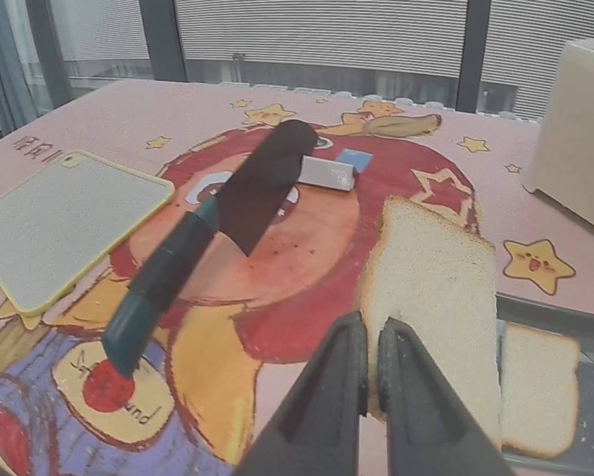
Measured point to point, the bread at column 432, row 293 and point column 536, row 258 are 19.8 cm apart.
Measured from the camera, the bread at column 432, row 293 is 10.5 cm away.
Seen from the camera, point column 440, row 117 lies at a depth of 43.6 cm.
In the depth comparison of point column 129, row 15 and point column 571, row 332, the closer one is point column 571, row 332.
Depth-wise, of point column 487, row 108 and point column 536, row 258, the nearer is point column 536, row 258.
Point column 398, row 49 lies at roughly 105.5 cm from the camera.
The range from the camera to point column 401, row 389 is 7.0 cm.
